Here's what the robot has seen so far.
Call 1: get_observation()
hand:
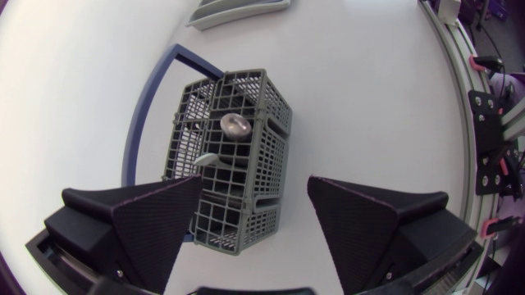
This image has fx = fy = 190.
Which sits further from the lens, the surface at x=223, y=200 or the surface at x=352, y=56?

The surface at x=352, y=56

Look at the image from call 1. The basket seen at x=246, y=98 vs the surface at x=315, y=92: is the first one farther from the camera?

No

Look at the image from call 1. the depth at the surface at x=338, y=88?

28.7 cm

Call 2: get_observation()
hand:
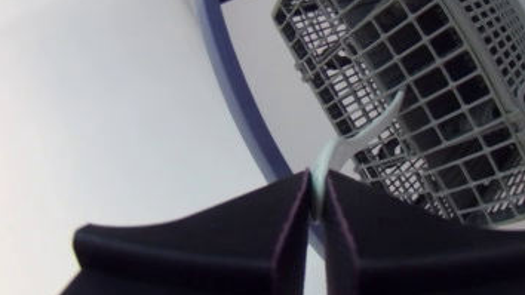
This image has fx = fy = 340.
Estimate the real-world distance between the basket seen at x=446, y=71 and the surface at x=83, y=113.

65.4 cm

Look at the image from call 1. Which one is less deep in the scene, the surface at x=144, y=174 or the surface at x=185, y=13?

The surface at x=144, y=174

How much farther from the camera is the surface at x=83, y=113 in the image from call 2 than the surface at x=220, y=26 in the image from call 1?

10.7 cm

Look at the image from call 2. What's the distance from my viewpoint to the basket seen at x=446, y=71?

15.7 cm

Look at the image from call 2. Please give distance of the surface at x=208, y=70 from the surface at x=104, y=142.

27.7 cm

